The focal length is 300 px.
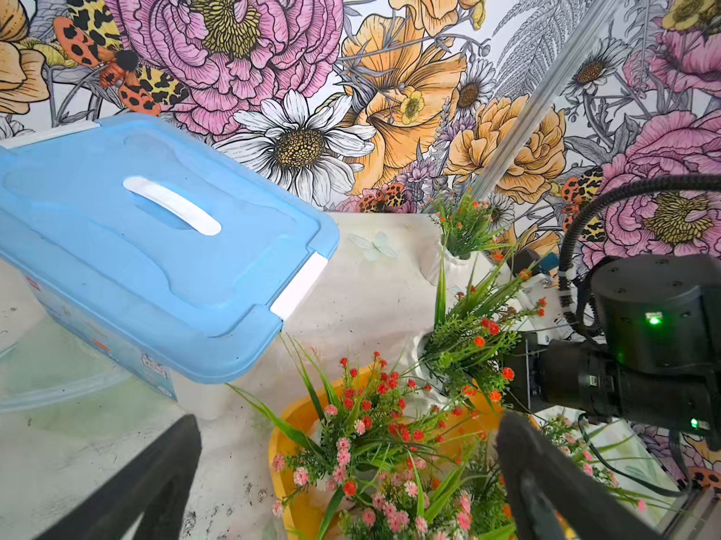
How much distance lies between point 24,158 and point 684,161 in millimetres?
978

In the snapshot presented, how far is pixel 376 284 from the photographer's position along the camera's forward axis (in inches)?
24.21

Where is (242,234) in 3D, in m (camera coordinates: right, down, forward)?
(-0.128, -0.036, 0.323)

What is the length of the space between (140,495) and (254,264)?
0.247 metres

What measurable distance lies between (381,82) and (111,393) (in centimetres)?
62.1

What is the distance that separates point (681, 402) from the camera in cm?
21.4

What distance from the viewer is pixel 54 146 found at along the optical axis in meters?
0.309

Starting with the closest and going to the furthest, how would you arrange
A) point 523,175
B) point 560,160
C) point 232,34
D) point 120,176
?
point 120,176 < point 232,34 < point 560,160 < point 523,175

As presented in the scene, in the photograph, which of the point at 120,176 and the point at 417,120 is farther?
the point at 417,120

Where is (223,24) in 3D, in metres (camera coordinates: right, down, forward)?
(-0.199, -0.334, 0.425)

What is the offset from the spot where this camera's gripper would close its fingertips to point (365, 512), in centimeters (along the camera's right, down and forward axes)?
(0.5, 11.8, 13.0)

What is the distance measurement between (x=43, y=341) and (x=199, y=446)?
410 mm

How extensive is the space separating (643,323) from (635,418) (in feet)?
0.271

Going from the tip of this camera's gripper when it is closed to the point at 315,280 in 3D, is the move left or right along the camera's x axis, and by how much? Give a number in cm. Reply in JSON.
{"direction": "left", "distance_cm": 4.6}

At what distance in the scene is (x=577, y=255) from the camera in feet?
2.411

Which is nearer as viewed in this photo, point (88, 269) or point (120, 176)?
point (88, 269)

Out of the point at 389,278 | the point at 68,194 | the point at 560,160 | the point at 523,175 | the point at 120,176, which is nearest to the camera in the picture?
the point at 68,194

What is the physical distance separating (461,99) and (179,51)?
1.819 feet

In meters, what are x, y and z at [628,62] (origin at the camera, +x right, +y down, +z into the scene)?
(0.545, -0.396, 0.619)

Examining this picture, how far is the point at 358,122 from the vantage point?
2.036 ft

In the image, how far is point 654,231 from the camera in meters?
0.618

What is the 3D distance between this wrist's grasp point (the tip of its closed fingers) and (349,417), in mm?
172

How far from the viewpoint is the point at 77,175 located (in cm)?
29.6

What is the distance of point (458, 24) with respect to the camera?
55.8 centimetres

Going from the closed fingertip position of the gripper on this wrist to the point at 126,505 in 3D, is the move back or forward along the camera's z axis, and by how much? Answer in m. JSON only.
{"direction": "back", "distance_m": 0.034}

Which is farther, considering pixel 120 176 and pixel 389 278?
pixel 389 278

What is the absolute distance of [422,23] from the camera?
1.747 ft
